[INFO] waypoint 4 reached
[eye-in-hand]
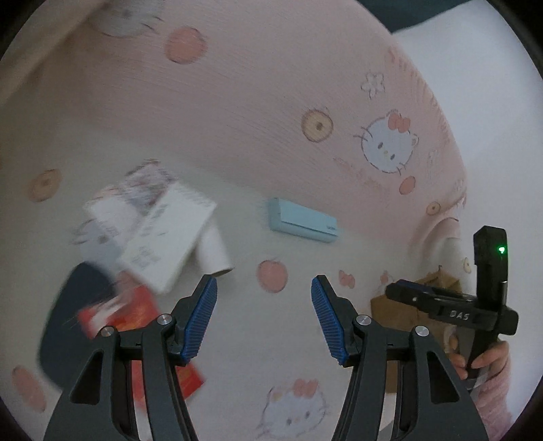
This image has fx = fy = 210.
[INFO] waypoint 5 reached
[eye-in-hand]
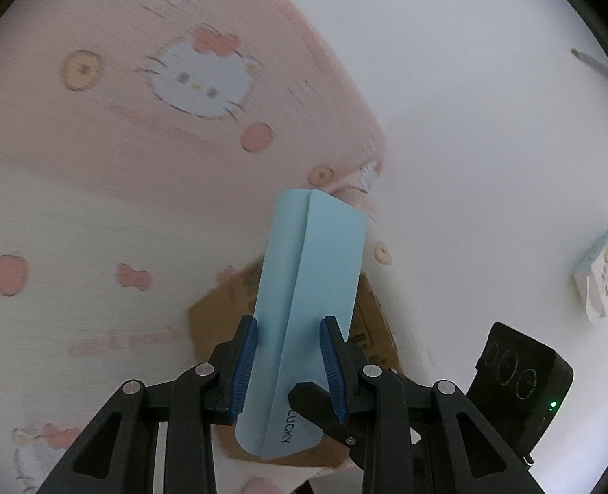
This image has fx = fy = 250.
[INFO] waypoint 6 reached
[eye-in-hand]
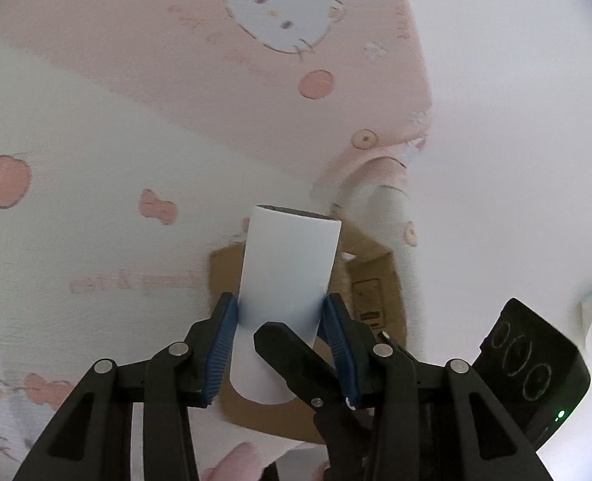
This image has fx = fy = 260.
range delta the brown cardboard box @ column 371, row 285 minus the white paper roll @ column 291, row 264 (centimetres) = 39
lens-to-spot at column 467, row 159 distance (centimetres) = 57
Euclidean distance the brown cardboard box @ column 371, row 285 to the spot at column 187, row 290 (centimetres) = 35
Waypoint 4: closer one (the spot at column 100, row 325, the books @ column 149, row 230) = spot at column 100, row 325
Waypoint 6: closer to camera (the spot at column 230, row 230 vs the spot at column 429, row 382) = spot at column 429, row 382
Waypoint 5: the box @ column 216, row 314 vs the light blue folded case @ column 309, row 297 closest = light blue folded case
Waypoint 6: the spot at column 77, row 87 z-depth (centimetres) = 18
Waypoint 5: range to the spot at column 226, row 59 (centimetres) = 29
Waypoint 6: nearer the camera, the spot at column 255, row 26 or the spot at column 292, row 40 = spot at column 255, row 26
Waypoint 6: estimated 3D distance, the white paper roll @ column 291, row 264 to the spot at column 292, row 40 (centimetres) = 36
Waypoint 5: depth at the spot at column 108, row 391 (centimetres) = 17
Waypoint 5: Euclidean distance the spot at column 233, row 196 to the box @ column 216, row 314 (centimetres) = 27
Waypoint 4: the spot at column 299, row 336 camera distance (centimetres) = 29
